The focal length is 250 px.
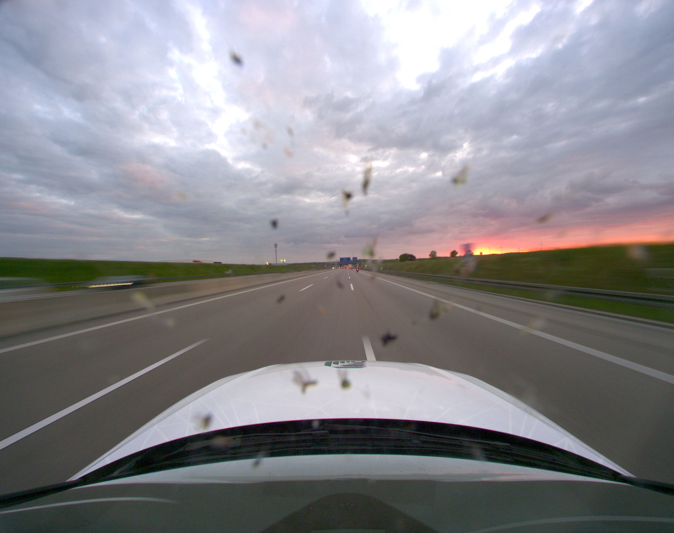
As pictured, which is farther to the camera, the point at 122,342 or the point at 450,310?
the point at 450,310

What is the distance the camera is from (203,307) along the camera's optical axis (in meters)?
10.1

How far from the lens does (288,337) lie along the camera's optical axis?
5.63 metres

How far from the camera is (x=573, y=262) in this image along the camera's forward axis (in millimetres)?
12729

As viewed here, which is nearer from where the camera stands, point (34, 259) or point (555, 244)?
point (555, 244)

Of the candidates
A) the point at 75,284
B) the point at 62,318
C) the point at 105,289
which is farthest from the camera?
the point at 75,284

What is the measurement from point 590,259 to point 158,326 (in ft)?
57.4

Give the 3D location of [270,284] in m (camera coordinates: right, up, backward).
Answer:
(-6.73, -1.81, -23.76)

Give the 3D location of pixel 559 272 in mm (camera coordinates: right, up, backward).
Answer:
(10882, -372, -12570)

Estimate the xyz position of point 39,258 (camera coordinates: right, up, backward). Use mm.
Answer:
(-33359, 771, -27854)

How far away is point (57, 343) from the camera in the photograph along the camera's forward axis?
5346mm

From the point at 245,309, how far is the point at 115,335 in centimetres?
396

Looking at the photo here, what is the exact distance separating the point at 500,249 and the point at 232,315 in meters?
20.9

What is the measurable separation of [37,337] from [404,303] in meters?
10.5

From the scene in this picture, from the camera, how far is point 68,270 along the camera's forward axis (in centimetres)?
2900

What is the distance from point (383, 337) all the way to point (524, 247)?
18.0 meters

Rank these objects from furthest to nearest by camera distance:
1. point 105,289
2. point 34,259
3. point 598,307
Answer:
point 34,259 > point 105,289 > point 598,307

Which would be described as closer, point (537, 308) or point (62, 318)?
point (62, 318)

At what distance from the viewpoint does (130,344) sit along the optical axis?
17.0ft

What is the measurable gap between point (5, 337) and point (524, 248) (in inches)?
967

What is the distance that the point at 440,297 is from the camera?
1233 cm

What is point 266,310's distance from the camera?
9.11 m

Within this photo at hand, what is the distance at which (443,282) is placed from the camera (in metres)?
20.9
